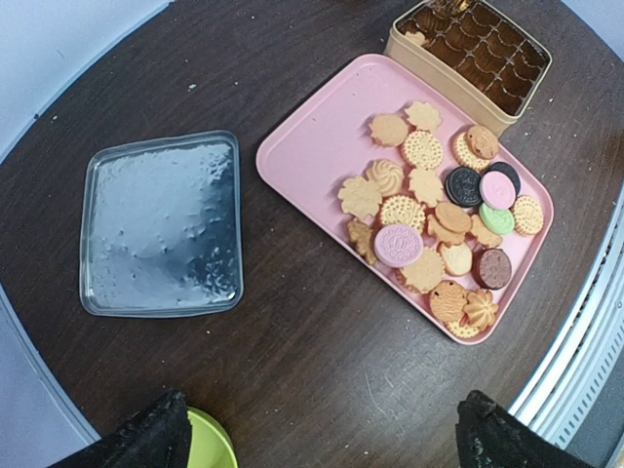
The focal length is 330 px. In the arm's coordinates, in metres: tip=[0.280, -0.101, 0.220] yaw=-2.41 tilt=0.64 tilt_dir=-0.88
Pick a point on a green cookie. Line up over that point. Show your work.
Green cookie: at (499, 221)
Going straight down, the gripper lands at: (315, 347)
Offset right in the picture ≈ 0.193 m
Offset up in the picture ≈ 0.124 m
Picture right, in the arm's axes = (cos(yaw), sin(yaw)) = (cos(-2.41), sin(-2.41)) = (-0.744, -0.668)
Picture up, in the arm's axes = (-sin(yaw), cos(yaw)) = (0.668, -0.744)
Move = offset right * picture right + offset up * picture up = 0.193 * (-0.744, -0.668) + 0.124 * (0.668, -0.744) = (-0.061, -0.221) m
Goal = tip + move = (0.280, -0.101) + (-0.061, -0.221) = (0.219, -0.322) m
Length of the move = sqrt((-0.061)^2 + (-0.221)^2) = 0.229 m
Lined up before the move (within 0.02 m)? 0.229 >= 0.02, so no
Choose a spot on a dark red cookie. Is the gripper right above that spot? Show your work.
Dark red cookie: at (492, 265)
Going straight down, the gripper lands at: (315, 347)
Offset right in the picture ≈ 0.181 m
Offset up in the picture ≈ 0.077 m
Picture right, in the arm's axes = (cos(yaw), sin(yaw)) = (cos(-2.41), sin(-2.41)) = (-0.744, -0.668)
Picture up, in the arm's axes = (-sin(yaw), cos(yaw)) = (0.668, -0.744)
Move = offset right * picture right + offset up * picture up = 0.181 * (-0.744, -0.668) + 0.077 * (0.668, -0.744) = (-0.083, -0.178) m
Goal = tip + move = (0.280, -0.101) + (-0.083, -0.178) = (0.197, -0.279) m
Length of the move = sqrt((-0.083)^2 + (-0.178)^2) = 0.196 m
Lined up (within 0.02 m)? 0.196 >= 0.02, so no
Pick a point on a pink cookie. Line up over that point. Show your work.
Pink cookie: at (400, 246)
Going straight down, the gripper lands at: (315, 347)
Offset right in the picture ≈ 0.075 m
Offset up in the picture ≈ 0.093 m
Picture right, in the arm's axes = (cos(yaw), sin(yaw)) = (cos(-2.41), sin(-2.41)) = (-0.744, -0.668)
Picture up, in the arm's axes = (-sin(yaw), cos(yaw)) = (0.668, -0.744)
Move = offset right * picture right + offset up * picture up = 0.075 * (-0.744, -0.668) + 0.093 * (0.668, -0.744) = (0.006, -0.119) m
Goal = tip + move = (0.280, -0.101) + (0.006, -0.119) = (0.286, -0.220) m
Length of the move = sqrt(0.006^2 + (-0.119)^2) = 0.119 m
Lined up before the move (within 0.02 m)? 0.119 >= 0.02, so no
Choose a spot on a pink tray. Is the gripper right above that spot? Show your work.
Pink tray: at (324, 146)
Going straight down, the gripper lands at: (315, 347)
Offset right in the picture ≈ 0.006 m
Offset up in the picture ≈ 0.203 m
Picture right, in the arm's axes = (cos(yaw), sin(yaw)) = (cos(-2.41), sin(-2.41)) = (-0.744, -0.668)
Picture up, in the arm's axes = (-sin(yaw), cos(yaw)) = (0.668, -0.744)
Move = offset right * picture right + offset up * picture up = 0.006 * (-0.744, -0.668) + 0.203 * (0.668, -0.744) = (0.131, -0.155) m
Goal = tip + move = (0.280, -0.101) + (0.131, -0.155) = (0.411, -0.256) m
Length of the move = sqrt(0.131^2 + (-0.155)^2) = 0.203 m
Lined up (within 0.02 m)? 0.203 >= 0.02, so no
